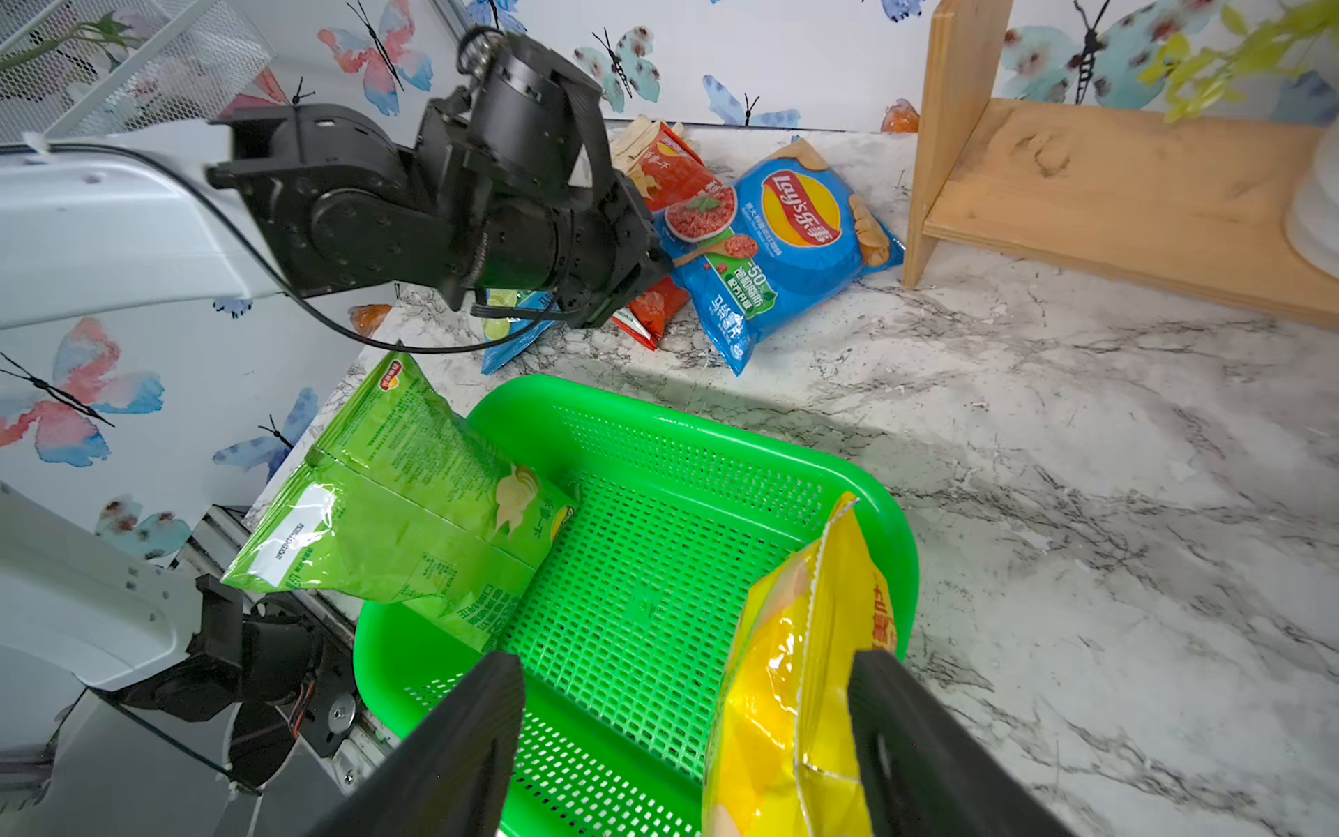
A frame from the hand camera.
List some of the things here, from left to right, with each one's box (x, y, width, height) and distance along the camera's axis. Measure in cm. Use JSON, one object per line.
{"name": "green snack bag", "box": [223, 352, 350, 299], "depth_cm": 31.8}
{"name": "green plastic basket", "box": [354, 376, 564, 461], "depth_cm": 39.1}
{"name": "blue chip bag", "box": [654, 140, 251, 235], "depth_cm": 41.8}
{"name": "wooden shelf", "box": [907, 0, 432, 327], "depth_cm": 32.7}

